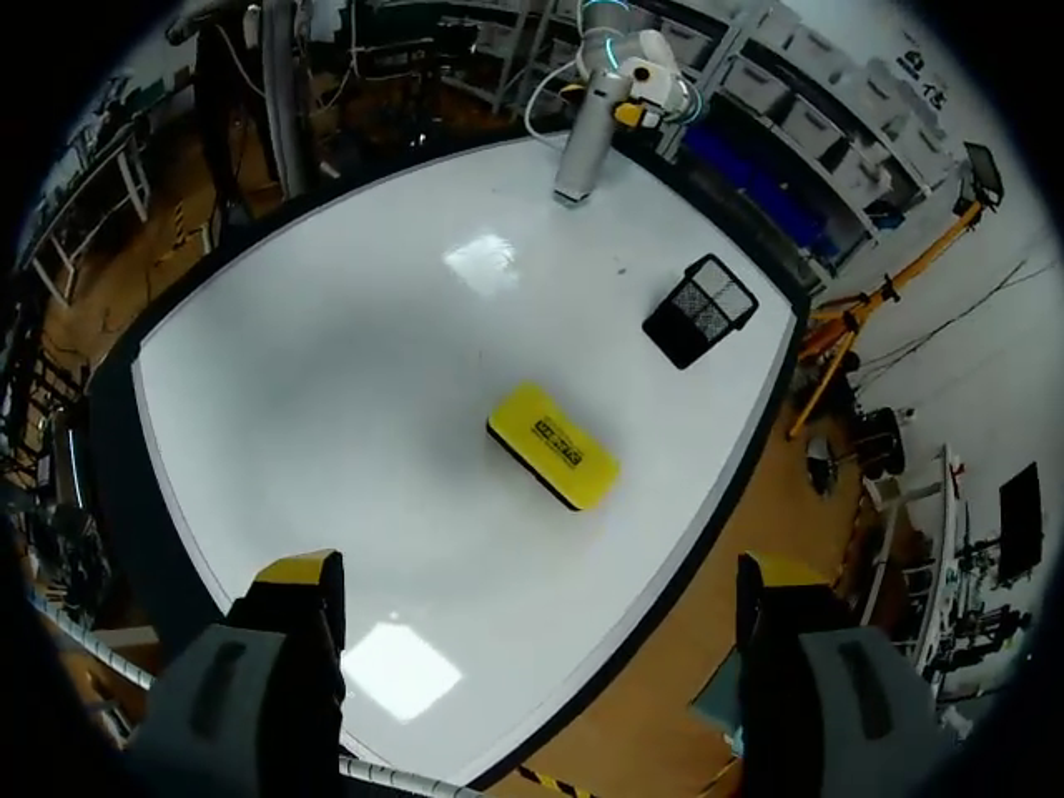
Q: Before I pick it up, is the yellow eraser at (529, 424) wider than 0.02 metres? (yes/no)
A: Yes.
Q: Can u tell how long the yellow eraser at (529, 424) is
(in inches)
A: 4.4 inches.
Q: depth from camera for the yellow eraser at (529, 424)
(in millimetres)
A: 276 millimetres.
